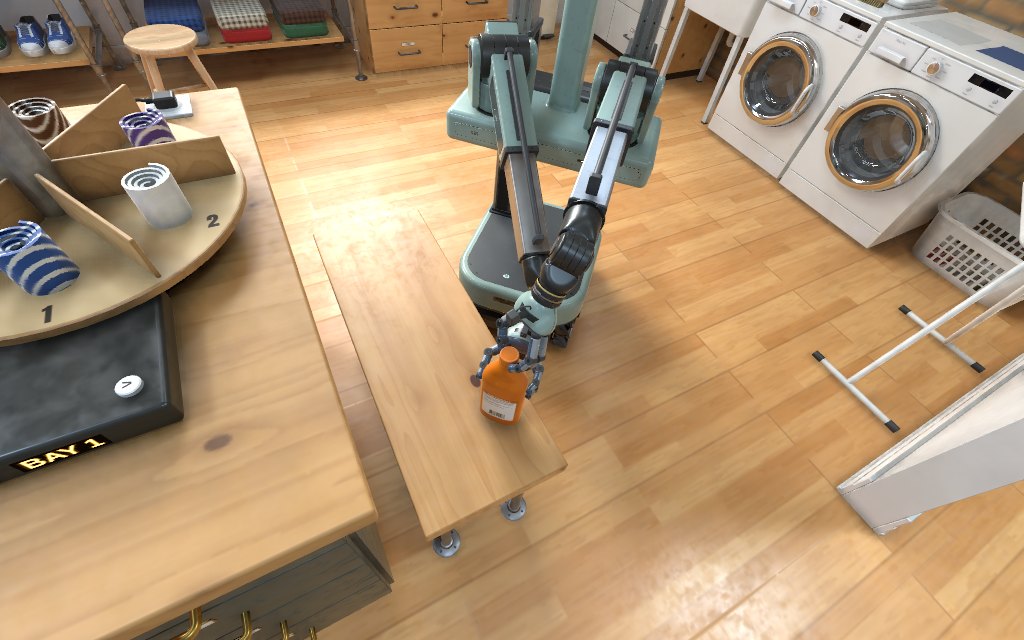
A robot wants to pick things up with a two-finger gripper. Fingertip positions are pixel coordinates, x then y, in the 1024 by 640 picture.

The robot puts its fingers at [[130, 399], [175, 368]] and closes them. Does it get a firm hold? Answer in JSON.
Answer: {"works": false, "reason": "slips"}

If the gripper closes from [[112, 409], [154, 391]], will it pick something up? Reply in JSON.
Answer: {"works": false, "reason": "slips"}

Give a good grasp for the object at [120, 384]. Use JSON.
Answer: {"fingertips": [[106, 403], [154, 372]]}

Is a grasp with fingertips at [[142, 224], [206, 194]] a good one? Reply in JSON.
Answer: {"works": false, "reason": "slips"}

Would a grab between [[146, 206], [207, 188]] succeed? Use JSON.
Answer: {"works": false, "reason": "finger_hits_object"}

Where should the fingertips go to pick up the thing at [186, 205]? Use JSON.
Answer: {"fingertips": [[125, 205], [187, 185]]}

